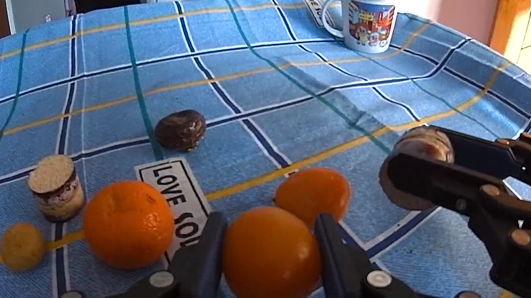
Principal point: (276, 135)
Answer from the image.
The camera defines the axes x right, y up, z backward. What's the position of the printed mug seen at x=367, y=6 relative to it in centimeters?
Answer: [13.9, 19.5, -39.4]
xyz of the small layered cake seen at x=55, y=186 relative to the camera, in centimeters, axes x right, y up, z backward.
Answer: [-12.3, -2.5, -14.5]
